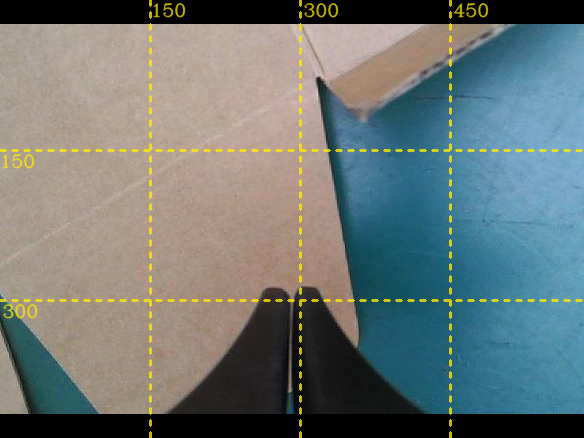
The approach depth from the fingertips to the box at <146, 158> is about 8 cm.
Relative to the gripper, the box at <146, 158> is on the left.
